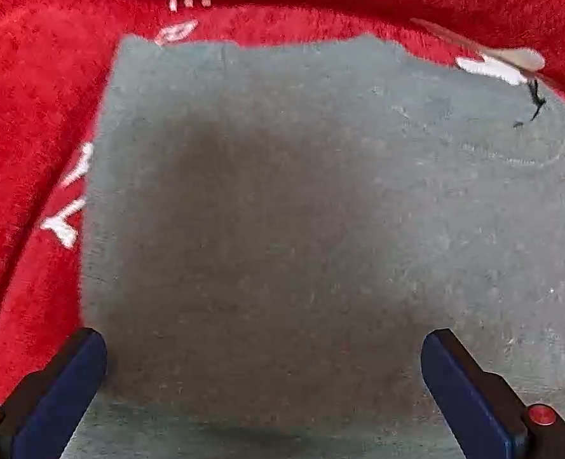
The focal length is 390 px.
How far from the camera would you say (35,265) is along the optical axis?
164mm

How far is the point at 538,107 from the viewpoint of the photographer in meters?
0.233

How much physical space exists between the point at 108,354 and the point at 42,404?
1.90 inches

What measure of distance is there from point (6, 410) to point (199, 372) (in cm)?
6.5

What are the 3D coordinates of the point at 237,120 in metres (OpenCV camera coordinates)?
(-0.020, -0.049, 0.171)

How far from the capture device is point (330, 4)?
0.243 metres

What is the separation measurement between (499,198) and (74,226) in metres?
0.207

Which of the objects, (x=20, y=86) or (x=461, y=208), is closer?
(x=461, y=208)

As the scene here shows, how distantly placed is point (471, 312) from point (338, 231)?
0.063 m

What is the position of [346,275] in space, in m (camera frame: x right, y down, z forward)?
(0.023, 0.017, 0.141)

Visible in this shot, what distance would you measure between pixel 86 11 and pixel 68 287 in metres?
0.227

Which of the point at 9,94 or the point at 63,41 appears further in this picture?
the point at 63,41

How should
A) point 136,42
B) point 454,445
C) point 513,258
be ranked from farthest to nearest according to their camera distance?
point 136,42, point 513,258, point 454,445

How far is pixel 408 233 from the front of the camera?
15.4 centimetres

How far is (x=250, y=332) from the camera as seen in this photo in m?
0.127

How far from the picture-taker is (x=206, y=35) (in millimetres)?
241

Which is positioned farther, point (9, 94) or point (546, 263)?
point (9, 94)

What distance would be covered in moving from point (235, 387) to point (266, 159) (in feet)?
0.304

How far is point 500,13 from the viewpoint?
203mm

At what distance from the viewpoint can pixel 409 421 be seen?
118mm

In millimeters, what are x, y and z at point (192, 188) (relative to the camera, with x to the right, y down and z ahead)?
(-36, -16, 152)

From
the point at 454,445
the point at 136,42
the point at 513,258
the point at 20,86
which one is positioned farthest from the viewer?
the point at 20,86

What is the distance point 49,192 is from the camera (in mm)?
190
